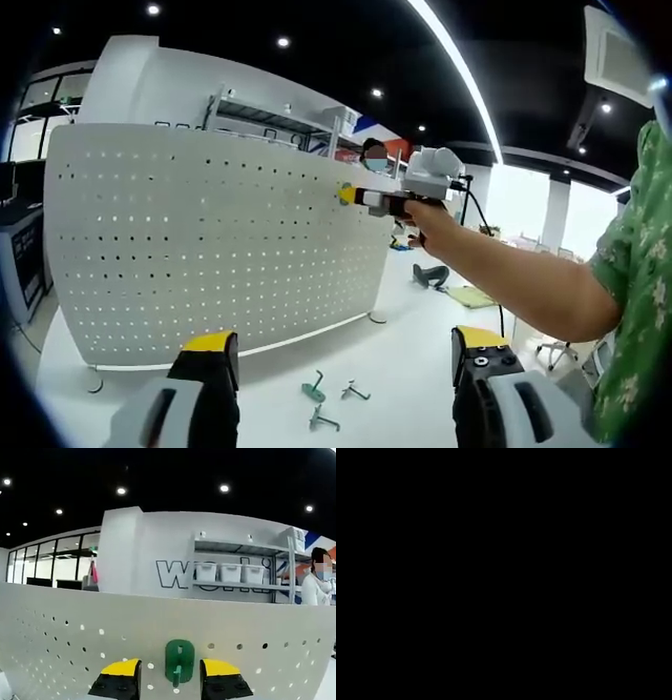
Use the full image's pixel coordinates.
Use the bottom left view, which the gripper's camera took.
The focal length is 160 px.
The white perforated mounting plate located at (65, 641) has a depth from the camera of 14.3 cm.
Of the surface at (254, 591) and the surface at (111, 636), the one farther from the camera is the surface at (254, 591).
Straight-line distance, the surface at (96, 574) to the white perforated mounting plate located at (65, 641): 252.3 cm.
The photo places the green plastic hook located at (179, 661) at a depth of 11.7 cm.
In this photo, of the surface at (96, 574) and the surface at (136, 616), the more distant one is the surface at (96, 574).
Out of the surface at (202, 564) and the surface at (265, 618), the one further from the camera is the surface at (202, 564).
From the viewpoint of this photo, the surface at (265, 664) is 10.6 cm away.
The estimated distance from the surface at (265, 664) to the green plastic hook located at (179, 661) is 8.4 cm.
